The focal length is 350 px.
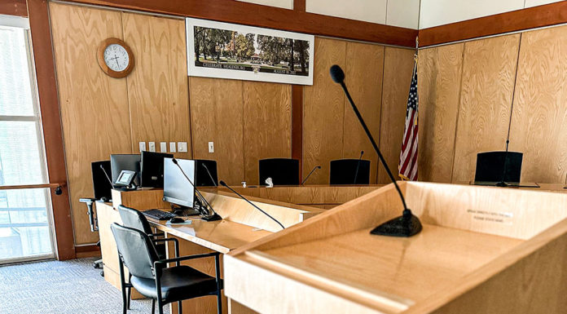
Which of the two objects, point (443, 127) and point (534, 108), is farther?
point (443, 127)

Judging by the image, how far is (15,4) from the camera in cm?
344

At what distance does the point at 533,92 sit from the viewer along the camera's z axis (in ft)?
14.3

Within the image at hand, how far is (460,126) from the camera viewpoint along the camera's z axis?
5.07 m

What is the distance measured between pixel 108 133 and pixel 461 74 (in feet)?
15.5

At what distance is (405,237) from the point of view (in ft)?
2.51

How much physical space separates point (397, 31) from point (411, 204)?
16.6 feet

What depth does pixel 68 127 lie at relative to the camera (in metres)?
3.62

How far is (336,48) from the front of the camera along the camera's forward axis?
4.98m

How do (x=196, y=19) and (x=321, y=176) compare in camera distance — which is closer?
(x=196, y=19)

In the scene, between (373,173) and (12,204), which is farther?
(373,173)

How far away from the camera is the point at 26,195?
12.3ft

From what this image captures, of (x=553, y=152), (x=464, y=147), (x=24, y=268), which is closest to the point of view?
(x=24, y=268)

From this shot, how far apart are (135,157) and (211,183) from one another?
2.62 feet

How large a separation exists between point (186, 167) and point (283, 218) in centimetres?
93

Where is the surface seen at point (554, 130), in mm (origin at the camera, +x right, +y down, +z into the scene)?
(3250, -313, 4184)

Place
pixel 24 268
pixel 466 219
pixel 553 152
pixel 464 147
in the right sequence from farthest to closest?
pixel 464 147
pixel 553 152
pixel 24 268
pixel 466 219

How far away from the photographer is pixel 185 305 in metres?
2.46

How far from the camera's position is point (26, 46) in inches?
142

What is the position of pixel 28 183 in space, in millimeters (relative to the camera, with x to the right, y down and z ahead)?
(-2698, 285, 3695)

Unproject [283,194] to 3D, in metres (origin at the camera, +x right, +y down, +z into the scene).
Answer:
(0.00, 0.33, 3.08)

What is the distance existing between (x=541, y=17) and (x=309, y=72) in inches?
113

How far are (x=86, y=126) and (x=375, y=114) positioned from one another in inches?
154
